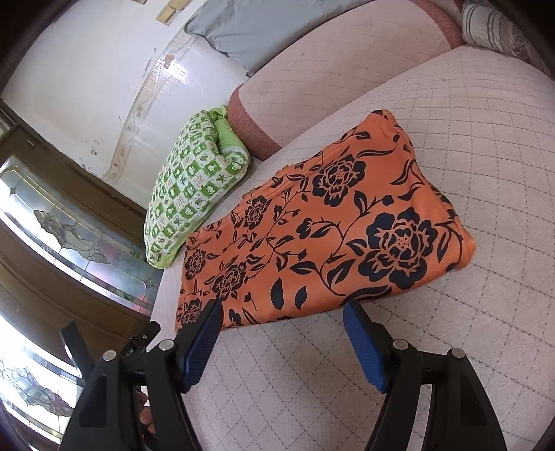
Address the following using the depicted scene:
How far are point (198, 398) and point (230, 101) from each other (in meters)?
0.785

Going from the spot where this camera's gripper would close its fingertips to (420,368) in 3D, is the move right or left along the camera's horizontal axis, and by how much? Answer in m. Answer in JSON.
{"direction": "right", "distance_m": 0.050}

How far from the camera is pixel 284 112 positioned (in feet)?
1.615

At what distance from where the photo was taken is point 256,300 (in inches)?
9.54

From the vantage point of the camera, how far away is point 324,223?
0.234 meters

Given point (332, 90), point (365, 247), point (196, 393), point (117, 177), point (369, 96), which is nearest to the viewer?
point (365, 247)

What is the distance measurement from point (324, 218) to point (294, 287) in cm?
8.5

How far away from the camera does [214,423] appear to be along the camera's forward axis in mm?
208

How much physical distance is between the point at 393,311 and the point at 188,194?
22.24 inches

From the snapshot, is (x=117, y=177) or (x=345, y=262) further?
(x=117, y=177)

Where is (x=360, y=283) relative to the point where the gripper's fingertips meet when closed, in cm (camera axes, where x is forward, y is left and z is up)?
(4.0, -6.6, 0.4)

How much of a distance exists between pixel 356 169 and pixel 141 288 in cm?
117.7

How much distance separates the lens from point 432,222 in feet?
0.440

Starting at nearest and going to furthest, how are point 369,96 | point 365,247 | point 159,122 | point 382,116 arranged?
1. point 365,247
2. point 382,116
3. point 369,96
4. point 159,122

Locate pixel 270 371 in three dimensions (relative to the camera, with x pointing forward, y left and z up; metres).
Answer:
(0.209, 0.011, -0.141)

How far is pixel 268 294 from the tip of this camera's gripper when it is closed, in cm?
10.5

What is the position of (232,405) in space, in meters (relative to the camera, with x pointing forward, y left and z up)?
(0.210, 0.061, -0.204)

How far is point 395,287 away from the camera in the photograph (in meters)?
0.151

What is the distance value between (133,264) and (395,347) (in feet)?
4.145

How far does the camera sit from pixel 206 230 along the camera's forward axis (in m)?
0.466

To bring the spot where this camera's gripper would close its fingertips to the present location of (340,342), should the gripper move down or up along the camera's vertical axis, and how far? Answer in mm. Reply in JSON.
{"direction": "down", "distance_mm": 54}

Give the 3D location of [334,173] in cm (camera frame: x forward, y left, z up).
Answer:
(25.3, -6.6, 8.9)

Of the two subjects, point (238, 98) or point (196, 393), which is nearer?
point (196, 393)

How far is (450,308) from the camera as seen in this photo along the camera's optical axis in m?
0.121

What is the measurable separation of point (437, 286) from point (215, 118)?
81.7 centimetres

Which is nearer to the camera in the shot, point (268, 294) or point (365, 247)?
point (365, 247)

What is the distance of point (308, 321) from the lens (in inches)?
8.52
